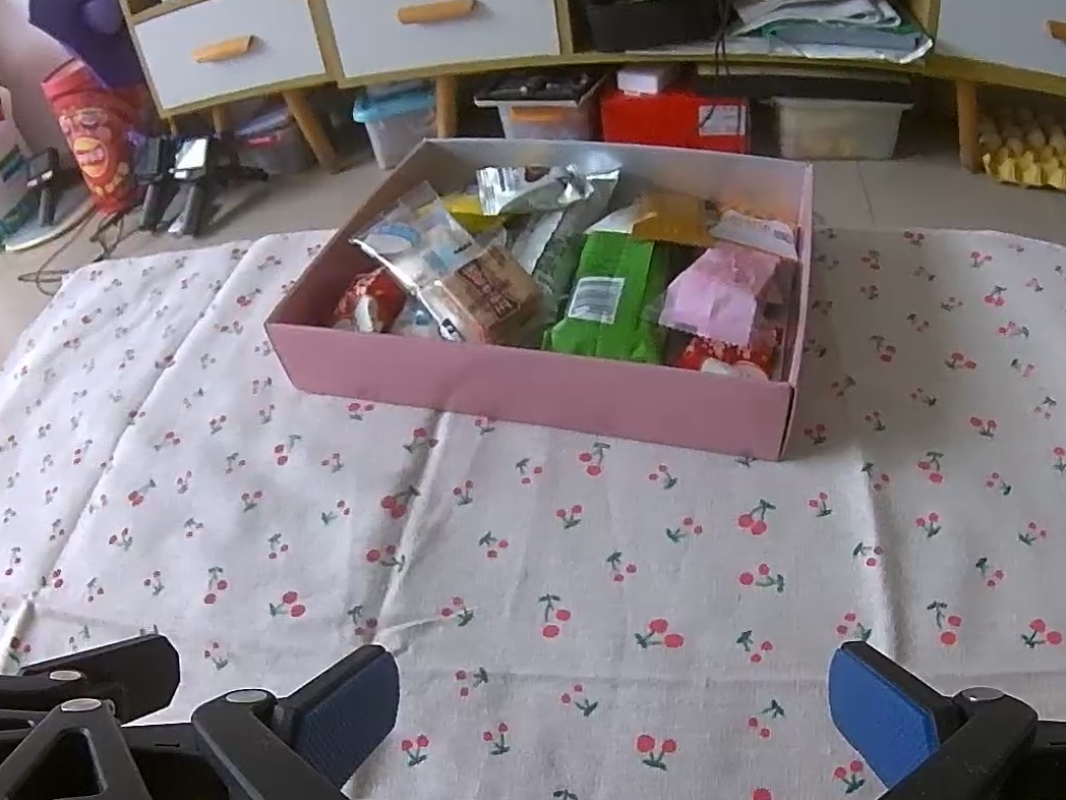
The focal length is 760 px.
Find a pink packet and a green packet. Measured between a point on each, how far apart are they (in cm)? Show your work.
Pink packet: at (712, 299), depth ≈ 31.4 cm
Green packet: at (622, 276), depth ≈ 33.6 cm
Difference across the image ≈ 4.1 cm
Depth difference = 33.6 − 31.4 = 2.2 cm
Total distance = √(difference across the image² + depth difference²) = √(4.1² + 2.2²) = 4.7 cm
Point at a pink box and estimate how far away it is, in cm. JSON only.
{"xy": [728, 414], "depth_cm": 30.7}
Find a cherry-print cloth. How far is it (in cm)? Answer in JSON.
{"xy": [1006, 497], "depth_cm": 29.7}
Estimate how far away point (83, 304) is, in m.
0.46
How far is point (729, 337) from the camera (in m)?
0.31
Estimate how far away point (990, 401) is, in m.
0.34
